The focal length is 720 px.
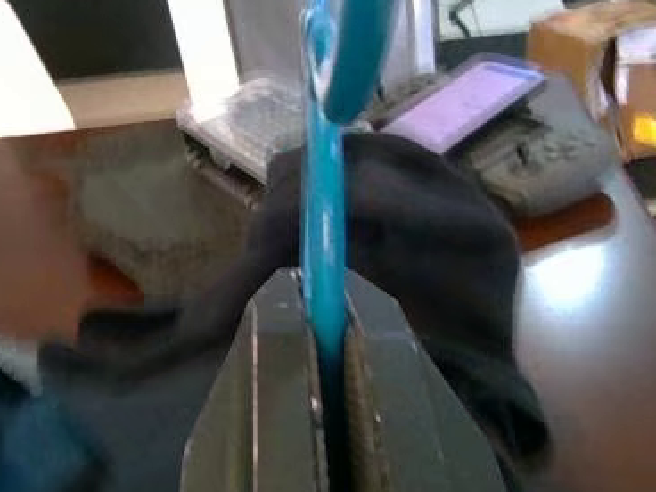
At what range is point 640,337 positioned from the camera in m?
0.407

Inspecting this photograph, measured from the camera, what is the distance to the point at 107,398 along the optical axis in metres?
0.318

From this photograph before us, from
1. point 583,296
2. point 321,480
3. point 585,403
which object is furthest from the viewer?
point 583,296

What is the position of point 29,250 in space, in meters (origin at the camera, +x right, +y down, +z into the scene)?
(-0.240, 0.004, 0.558)

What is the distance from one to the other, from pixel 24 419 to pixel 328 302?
0.317 metres

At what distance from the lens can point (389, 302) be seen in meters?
0.095

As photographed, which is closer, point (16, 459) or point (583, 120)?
point (16, 459)

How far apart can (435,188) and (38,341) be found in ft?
0.990

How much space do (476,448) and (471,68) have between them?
1.864 ft

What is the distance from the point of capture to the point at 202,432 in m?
0.076

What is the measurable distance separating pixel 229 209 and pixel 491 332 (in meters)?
0.282

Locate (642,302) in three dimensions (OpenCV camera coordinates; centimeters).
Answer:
(17.8, 3.1, 43.1)

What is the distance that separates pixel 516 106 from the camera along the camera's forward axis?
0.562 meters

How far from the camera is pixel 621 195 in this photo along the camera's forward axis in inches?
20.53

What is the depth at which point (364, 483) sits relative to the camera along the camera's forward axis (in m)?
0.074

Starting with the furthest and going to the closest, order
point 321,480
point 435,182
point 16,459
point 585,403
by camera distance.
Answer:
point 585,403
point 16,459
point 435,182
point 321,480

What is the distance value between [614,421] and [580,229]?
0.539 ft

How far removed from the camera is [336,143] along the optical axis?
88 millimetres

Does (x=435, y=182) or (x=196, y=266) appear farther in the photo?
(x=196, y=266)

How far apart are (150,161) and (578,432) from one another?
40.0cm

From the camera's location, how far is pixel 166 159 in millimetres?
605

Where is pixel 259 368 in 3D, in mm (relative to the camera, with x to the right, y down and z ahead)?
(-8, 13, 79)

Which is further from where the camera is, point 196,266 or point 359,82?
point 196,266
